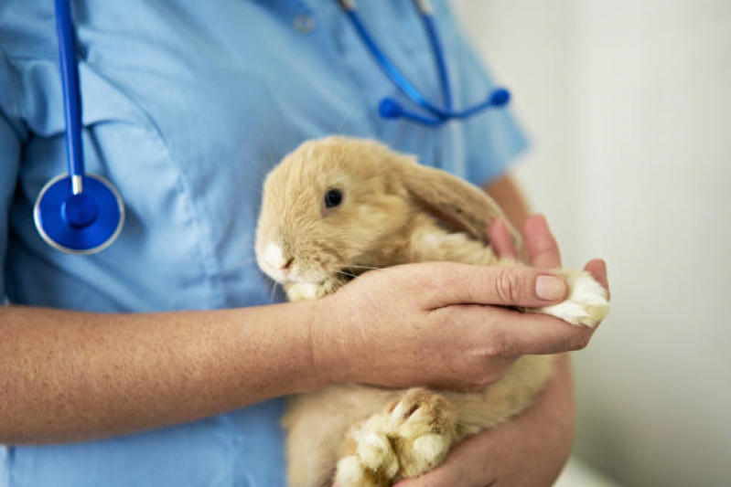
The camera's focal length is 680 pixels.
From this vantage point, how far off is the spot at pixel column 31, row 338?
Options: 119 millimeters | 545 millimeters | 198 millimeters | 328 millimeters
328 millimeters

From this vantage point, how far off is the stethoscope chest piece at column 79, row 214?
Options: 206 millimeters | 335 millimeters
335 millimeters

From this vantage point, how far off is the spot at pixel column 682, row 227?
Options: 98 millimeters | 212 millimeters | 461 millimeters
461 millimeters

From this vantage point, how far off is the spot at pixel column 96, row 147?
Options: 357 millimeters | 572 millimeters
357 millimeters

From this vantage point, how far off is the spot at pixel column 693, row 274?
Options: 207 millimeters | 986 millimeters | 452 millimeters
452 millimeters

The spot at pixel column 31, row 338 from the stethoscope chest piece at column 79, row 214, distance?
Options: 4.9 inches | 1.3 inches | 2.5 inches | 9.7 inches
2.5 inches

